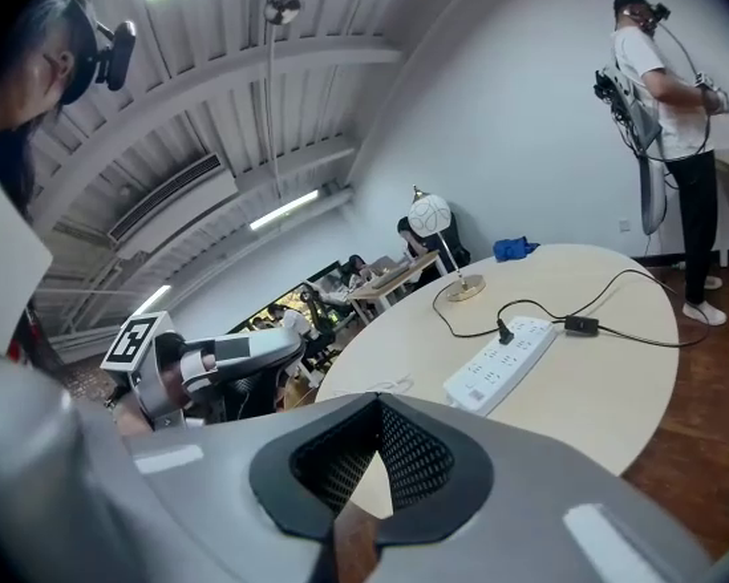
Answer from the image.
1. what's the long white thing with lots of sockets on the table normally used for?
it's for powering several electrical devices from one wall outlet.
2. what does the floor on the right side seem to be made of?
it looks like reddish-brown wood.
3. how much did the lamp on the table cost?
i can't tell the lamp's price from a photo.
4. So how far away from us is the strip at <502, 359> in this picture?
0.26 meters.
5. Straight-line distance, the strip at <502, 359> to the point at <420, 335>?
0.29 meters.
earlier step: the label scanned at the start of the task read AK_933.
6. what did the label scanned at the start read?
it read AK_933.
